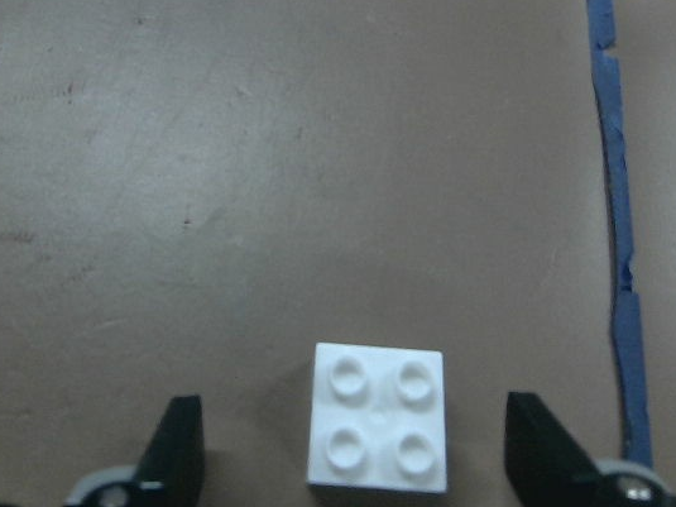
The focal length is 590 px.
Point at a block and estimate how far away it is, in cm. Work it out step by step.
Pixel: (377, 397)
Edge pixels: (312, 413), (443, 422)
Size in the image = √((443 - 312)² + (422 - 413)²) = 131 px
Physical size ≈ 3.1 cm
Distance = focal length × physical size / size in the image = 590 × 3.1 / 131 = 14.0 cm
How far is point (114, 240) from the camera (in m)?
0.179
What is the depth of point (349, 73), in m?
0.210
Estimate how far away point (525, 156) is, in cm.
19.7
